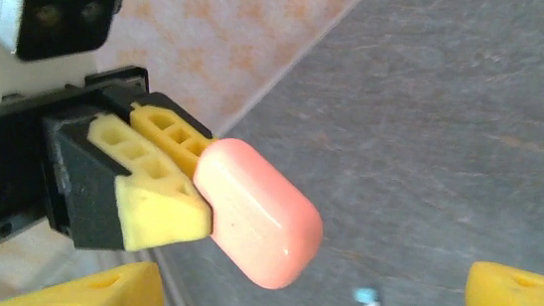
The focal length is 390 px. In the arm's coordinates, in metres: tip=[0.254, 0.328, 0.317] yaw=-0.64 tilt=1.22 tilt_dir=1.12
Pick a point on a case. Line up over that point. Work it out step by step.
Case: pixel (257, 213)
Spot straight below the gripper: below the picture
Offset right in the picture ≈ -0.032 m
Offset up in the picture ≈ 0.036 m
Picture right, in the arm's axes = (cos(yaw), sin(yaw)) = (cos(-0.64), sin(-0.64)) = (0.802, -0.597)
Picture up, in the arm's axes = (-sin(yaw), cos(yaw)) = (0.597, 0.802)
Move = offset right · picture right + offset up · picture up = -0.032 · (0.802, -0.597) + 0.036 · (0.597, 0.802) = (-0.004, 0.048) m
Target = tip + move = (0.254, 0.328) + (-0.004, 0.048) = (0.250, 0.376) m
Length of the move = √((-0.004)² + 0.048²) = 0.048 m
Lined up to begin with (within 0.02 m)? 0.048 ≥ 0.02, so no
